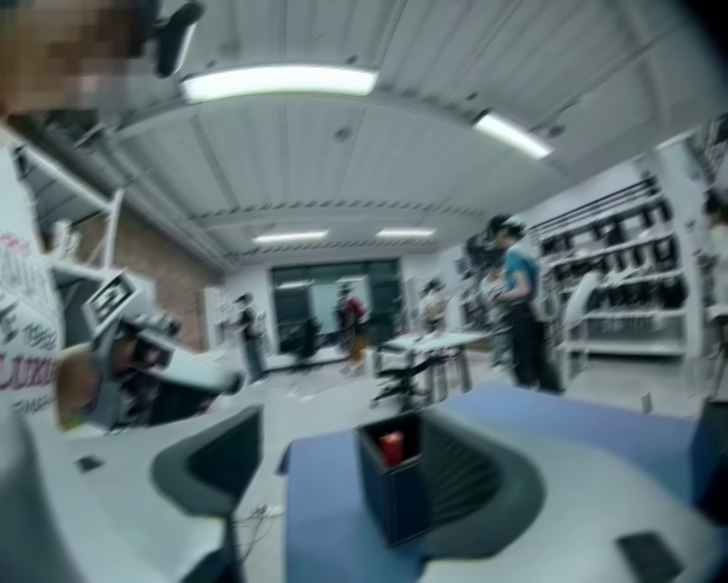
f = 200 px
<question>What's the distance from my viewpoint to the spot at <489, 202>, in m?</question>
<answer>3.46 m</answer>
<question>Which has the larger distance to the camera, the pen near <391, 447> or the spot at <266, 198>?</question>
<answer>the spot at <266, 198></answer>
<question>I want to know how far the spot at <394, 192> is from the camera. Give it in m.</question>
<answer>2.96 m</answer>
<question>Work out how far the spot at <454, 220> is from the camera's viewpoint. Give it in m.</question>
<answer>3.95 m</answer>
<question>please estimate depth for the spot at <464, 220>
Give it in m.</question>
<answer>4.00 m</answer>
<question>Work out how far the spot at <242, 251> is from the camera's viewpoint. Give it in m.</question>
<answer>3.65 m</answer>
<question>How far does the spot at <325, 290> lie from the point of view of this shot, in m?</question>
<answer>4.10 m</answer>
